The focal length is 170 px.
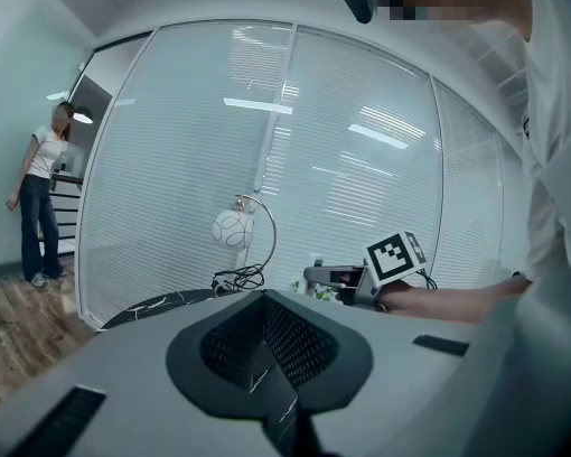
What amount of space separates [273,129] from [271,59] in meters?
0.488

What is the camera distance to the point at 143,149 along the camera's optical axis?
0.661 m

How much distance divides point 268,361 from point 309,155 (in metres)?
0.803

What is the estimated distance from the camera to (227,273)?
0.523 m

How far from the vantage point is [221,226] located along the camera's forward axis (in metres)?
0.445

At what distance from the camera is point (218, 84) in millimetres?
679

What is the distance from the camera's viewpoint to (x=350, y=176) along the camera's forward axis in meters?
0.801

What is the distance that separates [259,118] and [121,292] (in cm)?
126.6

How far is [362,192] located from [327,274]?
649 mm

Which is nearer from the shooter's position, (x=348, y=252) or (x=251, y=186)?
(x=251, y=186)

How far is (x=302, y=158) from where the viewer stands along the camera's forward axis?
767mm

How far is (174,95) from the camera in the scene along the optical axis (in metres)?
0.652

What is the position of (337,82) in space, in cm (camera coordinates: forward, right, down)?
(75.9, 32.7, -82.1)

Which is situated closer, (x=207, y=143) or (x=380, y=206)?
(x=207, y=143)

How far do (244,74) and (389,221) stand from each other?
1115 millimetres

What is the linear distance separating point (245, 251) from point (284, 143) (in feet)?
1.779

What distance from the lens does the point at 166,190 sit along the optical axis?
0.699 metres

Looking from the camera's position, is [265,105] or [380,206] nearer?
[265,105]

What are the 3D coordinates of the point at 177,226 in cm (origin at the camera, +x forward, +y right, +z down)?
(72.0, -52.1, 0.0)

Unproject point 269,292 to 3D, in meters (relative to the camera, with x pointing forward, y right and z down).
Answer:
(0.108, -0.010, 0.042)

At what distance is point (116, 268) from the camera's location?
691 mm
